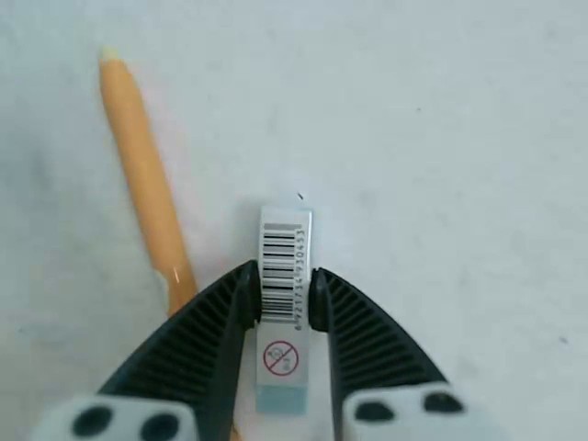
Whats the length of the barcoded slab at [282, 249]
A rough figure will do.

Somewhere around 7 cm.

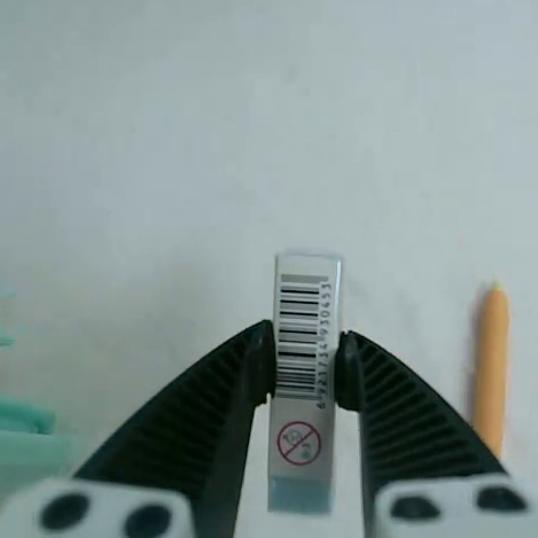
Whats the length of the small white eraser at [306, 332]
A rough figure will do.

Somewhere around 7 cm.

